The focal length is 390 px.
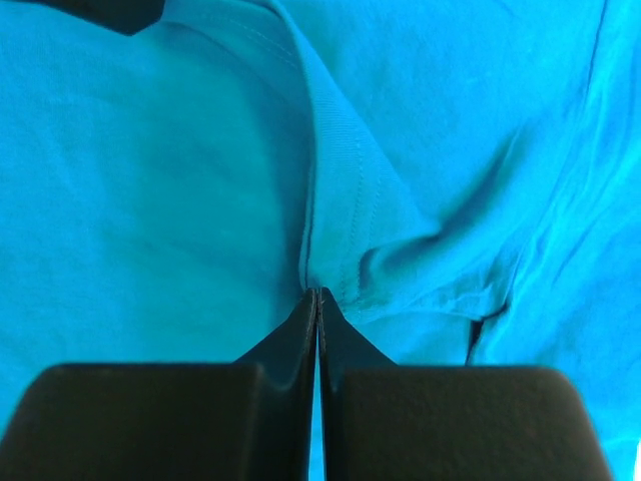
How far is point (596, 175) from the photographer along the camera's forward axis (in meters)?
0.152

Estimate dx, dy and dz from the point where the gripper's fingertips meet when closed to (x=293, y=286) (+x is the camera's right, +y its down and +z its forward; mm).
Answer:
(-9, -3, 3)

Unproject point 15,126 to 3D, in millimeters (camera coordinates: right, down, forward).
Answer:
(-103, -40, 131)

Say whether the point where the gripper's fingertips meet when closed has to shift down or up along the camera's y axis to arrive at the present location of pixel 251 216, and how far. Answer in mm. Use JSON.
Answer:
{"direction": "up", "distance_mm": 29}

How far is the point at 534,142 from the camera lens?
0.147 m

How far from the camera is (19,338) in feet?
0.481

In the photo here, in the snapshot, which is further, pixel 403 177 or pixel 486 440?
pixel 403 177

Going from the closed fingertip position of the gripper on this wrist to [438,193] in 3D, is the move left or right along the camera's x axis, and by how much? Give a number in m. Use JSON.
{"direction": "right", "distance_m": 0.046}

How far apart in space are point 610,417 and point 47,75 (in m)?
0.271

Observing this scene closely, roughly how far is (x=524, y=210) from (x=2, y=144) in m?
0.189

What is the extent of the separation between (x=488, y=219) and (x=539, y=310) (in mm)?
51

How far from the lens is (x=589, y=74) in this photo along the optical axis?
145 mm

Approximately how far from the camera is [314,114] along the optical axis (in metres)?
0.137

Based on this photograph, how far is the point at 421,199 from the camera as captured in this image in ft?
0.492

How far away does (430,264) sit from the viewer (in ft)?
0.497

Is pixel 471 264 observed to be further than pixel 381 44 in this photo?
Yes

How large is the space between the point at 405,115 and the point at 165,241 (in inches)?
3.88

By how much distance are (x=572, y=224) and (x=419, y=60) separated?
9.0cm

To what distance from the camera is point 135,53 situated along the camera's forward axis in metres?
0.130

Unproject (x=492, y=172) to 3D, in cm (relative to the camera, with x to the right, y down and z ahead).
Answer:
(6.6, -2.8, 15.0)

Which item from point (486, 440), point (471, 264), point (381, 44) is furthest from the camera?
point (471, 264)

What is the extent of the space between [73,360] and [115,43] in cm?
11.7

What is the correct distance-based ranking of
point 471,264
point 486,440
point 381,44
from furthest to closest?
point 471,264 → point 381,44 → point 486,440

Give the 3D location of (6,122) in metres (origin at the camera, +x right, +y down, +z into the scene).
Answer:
(-0.105, -0.041, 0.131)

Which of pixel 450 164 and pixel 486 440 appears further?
pixel 450 164

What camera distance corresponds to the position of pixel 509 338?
6.81 inches

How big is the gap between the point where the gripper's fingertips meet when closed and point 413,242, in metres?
0.042
